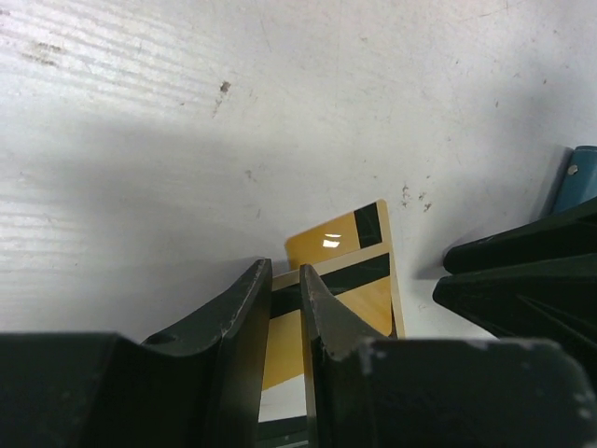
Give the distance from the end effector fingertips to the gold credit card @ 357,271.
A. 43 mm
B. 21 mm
A

